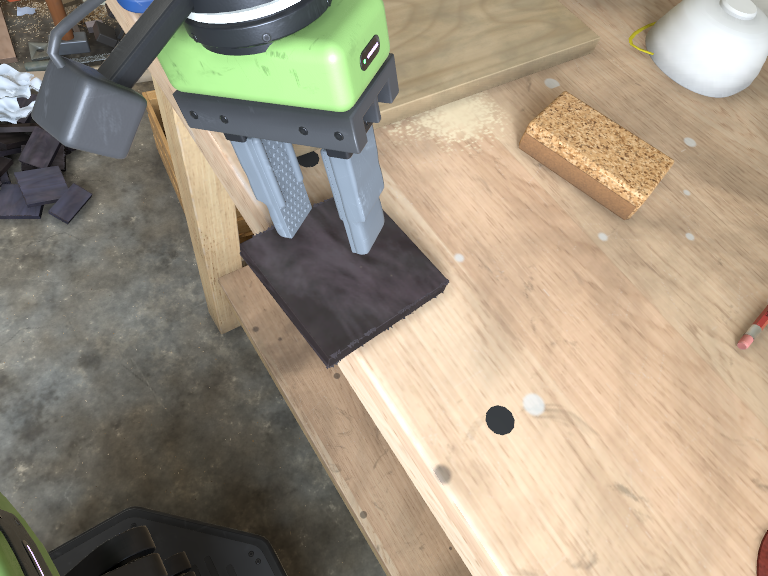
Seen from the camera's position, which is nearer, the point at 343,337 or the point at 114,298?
the point at 343,337

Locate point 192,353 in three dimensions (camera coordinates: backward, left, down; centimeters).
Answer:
(-124.3, 43.5, 14.9)

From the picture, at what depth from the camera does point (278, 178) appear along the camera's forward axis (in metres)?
0.31

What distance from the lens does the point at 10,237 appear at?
1318 mm

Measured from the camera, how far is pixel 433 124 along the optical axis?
0.47 m

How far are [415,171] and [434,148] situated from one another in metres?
0.03

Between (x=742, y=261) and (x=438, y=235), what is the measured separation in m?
0.25

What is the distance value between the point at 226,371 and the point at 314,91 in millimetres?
1098

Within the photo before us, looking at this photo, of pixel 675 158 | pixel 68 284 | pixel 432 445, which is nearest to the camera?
pixel 432 445

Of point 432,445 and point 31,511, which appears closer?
point 432,445

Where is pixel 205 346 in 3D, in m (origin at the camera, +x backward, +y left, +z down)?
(-1.257, 0.410, 0.134)

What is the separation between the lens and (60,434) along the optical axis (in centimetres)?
111.3

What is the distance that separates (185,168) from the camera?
31.58 inches

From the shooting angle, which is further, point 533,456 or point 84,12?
point 533,456

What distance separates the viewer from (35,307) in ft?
4.07

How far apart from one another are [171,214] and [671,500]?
1.35m

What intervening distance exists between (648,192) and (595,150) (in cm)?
5.3

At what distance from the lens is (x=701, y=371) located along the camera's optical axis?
0.38 meters

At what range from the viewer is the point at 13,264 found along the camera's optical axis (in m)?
1.28

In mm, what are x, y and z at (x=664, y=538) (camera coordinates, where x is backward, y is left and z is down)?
(-318, -163, 146)

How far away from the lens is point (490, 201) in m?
0.43

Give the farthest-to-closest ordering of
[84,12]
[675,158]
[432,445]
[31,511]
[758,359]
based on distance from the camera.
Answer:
[31,511], [675,158], [758,359], [432,445], [84,12]

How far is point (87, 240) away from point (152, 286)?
8.31 inches
